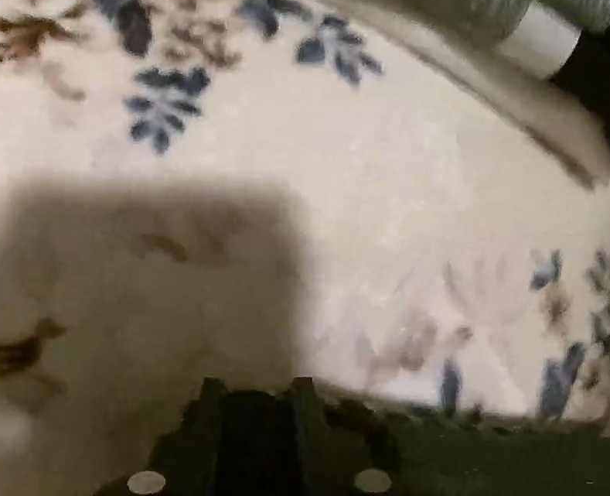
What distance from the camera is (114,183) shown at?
16.6 cm

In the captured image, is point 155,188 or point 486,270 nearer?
point 155,188

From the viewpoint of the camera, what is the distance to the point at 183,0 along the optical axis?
0.656 feet

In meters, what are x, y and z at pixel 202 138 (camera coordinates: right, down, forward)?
(-0.041, -0.044, 0.186)

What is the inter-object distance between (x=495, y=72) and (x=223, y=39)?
158 mm

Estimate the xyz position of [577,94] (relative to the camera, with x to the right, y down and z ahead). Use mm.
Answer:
(159, -88, 231)

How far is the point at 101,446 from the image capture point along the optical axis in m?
0.14

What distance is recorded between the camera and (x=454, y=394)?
0.21 metres

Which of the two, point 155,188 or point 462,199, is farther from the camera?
point 462,199

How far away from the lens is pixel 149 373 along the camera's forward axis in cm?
15.3

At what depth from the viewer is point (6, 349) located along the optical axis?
134 mm

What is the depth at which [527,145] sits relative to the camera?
0.29 meters

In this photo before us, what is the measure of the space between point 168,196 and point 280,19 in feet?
0.38

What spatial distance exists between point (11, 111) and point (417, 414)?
0.21 meters

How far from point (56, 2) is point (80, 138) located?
0.244 ft

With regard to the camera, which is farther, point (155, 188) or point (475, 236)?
point (475, 236)

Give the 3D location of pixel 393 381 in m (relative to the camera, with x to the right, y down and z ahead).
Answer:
(0.038, 0.057, 0.195)

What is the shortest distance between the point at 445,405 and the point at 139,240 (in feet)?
0.50

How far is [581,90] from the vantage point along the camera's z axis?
22.6cm

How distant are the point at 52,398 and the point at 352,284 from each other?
0.412 feet

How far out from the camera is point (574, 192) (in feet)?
0.99
